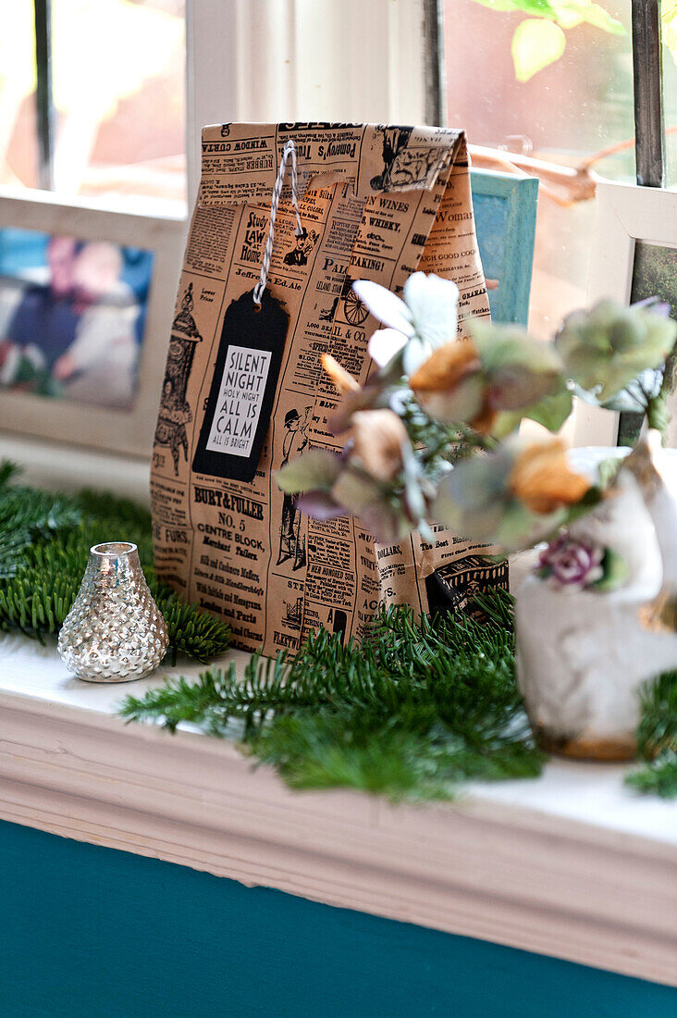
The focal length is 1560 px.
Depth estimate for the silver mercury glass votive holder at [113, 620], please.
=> 70.5cm
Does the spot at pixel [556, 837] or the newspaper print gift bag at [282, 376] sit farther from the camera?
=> The newspaper print gift bag at [282, 376]
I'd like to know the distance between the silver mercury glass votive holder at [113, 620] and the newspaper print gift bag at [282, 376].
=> 14.1cm
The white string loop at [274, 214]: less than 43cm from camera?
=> Nope
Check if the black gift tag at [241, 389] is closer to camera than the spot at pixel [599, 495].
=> Nope
